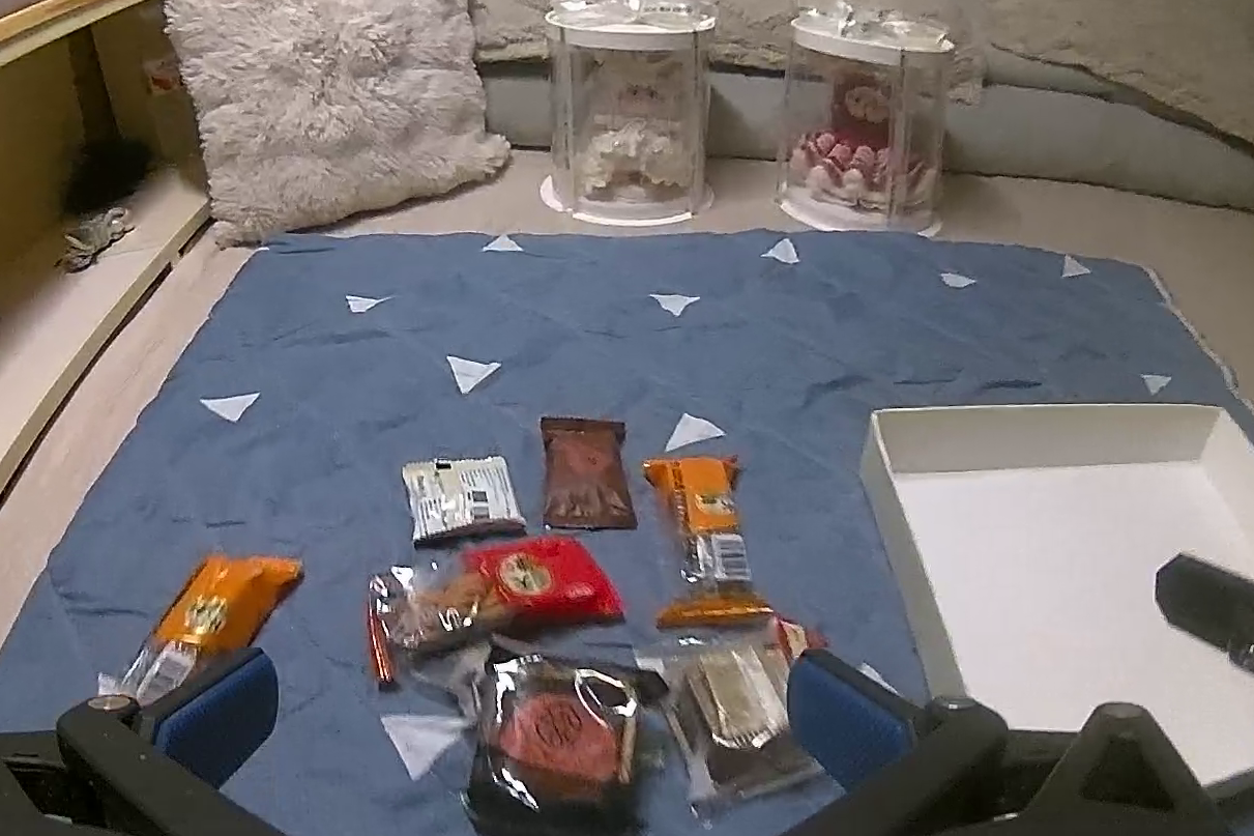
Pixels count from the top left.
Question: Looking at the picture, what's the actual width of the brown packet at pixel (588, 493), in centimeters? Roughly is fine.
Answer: I'd say 5cm.

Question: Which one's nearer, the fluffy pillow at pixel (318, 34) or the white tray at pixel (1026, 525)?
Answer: The nearer one is the white tray.

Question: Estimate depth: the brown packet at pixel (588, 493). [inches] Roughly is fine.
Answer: About 19in from the camera.

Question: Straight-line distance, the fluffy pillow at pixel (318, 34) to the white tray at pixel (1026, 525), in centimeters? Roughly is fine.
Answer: ~76cm

